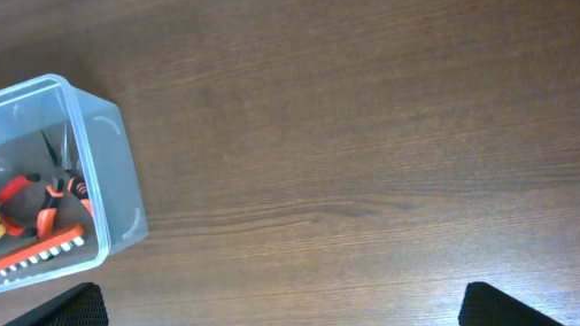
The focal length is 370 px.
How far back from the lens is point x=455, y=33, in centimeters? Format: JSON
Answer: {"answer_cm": 38.1}
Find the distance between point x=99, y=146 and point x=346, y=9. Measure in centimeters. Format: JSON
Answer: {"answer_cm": 29.1}
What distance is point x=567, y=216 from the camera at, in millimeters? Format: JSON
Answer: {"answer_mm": 361}
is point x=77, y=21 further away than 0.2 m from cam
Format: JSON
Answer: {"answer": true}
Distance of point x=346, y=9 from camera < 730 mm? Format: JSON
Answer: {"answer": true}
